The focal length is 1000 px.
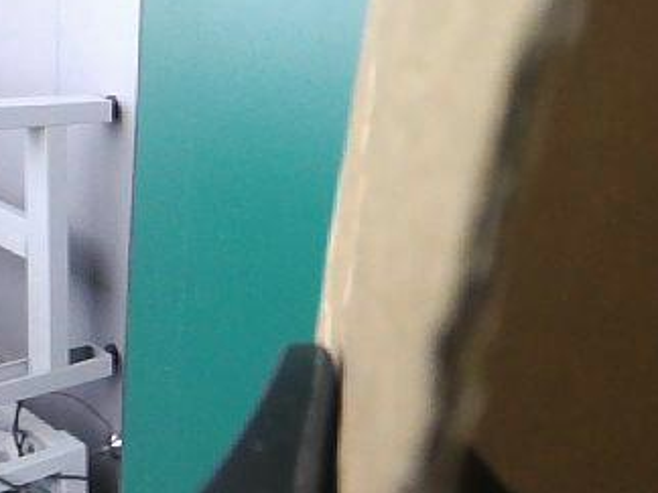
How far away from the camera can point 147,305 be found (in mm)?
560

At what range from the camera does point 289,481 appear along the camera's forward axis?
0.287 ft

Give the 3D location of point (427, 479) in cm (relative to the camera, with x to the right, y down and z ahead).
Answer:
(0.8, 1.9, 8.7)

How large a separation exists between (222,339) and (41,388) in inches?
70.81

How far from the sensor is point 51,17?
2.35m

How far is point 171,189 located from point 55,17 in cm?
197.1

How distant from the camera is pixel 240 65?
46.8 centimetres

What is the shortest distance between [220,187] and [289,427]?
0.40 m

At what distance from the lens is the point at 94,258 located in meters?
2.33

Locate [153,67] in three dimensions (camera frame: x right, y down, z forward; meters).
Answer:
(-0.093, -0.095, 0.527)

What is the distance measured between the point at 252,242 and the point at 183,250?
61mm

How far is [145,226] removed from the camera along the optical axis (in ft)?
1.81

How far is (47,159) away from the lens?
7.031 feet

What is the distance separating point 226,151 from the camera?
1.590 ft

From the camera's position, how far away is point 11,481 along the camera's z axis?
2.12 m

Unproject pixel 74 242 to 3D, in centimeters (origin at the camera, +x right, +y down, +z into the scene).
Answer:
(-60.3, -1.1, 239.3)
